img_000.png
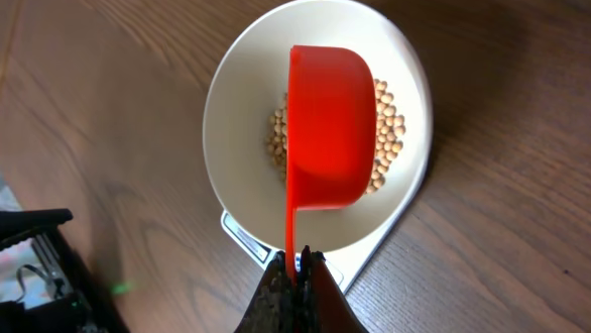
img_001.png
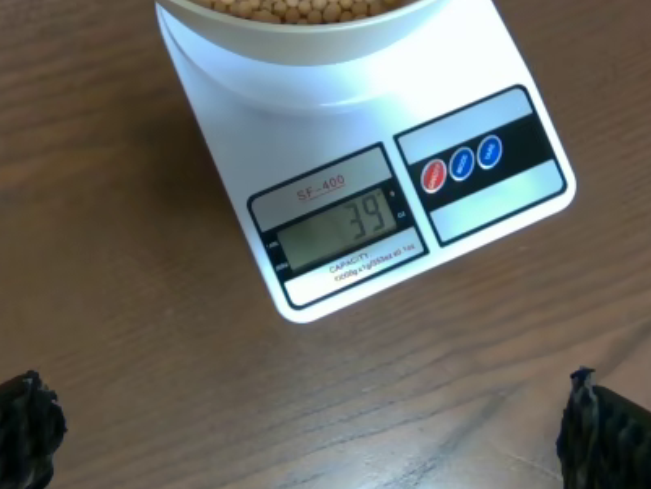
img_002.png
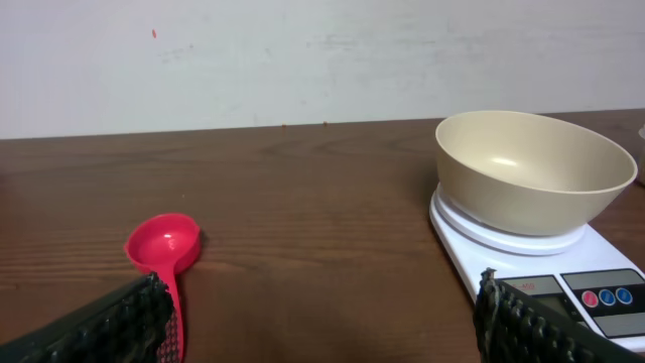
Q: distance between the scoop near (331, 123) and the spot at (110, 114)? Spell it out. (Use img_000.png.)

Fifty centimetres

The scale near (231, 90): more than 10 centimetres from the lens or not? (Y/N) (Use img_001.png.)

Y

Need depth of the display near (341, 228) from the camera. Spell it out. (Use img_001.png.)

Twenty-four centimetres

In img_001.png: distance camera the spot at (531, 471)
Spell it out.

Twenty-five centimetres

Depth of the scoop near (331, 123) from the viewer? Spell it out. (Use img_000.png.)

Nine centimetres

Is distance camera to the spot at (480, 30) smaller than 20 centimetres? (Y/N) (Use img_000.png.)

N

